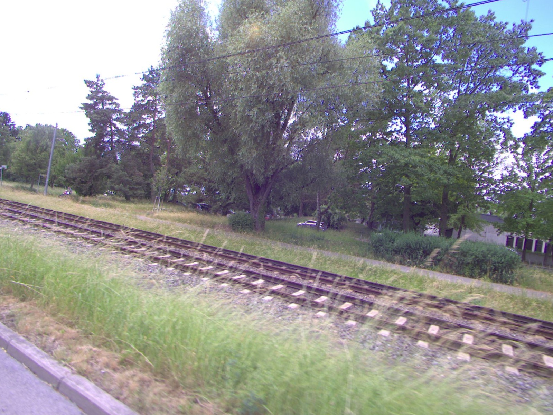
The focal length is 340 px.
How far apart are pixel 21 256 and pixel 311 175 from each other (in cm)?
2046

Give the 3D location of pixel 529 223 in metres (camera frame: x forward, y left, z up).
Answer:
(33.89, -25.99, -1.57)

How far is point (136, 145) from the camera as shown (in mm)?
41681

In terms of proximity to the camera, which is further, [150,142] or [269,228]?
[150,142]

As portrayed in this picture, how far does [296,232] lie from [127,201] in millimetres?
22972

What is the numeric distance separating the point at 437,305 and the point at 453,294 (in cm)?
281

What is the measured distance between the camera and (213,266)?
1067 centimetres

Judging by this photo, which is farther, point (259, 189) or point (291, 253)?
point (259, 189)

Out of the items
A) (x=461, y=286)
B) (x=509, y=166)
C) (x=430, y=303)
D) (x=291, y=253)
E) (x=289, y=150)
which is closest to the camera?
(x=430, y=303)

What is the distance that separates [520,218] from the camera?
3565 cm

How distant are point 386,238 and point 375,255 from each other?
1271 mm

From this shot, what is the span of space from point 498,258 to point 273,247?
11358 mm

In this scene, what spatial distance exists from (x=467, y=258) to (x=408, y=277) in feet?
16.5

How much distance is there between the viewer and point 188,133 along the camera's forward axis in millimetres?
23758

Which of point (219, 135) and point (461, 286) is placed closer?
point (461, 286)

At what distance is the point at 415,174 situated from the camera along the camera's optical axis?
22368mm

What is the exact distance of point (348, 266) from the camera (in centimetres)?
1566

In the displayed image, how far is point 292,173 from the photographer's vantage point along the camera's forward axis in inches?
1019

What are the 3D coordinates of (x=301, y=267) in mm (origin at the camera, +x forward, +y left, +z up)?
(12774, -944, -2172)

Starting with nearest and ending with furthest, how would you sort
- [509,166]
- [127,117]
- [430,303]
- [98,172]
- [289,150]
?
1. [430,303]
2. [289,150]
3. [509,166]
4. [98,172]
5. [127,117]

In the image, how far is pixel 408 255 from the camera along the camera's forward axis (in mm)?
18754

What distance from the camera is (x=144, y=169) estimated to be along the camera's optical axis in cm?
4946

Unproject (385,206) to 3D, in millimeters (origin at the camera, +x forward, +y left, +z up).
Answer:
(27139, -8833, 83)
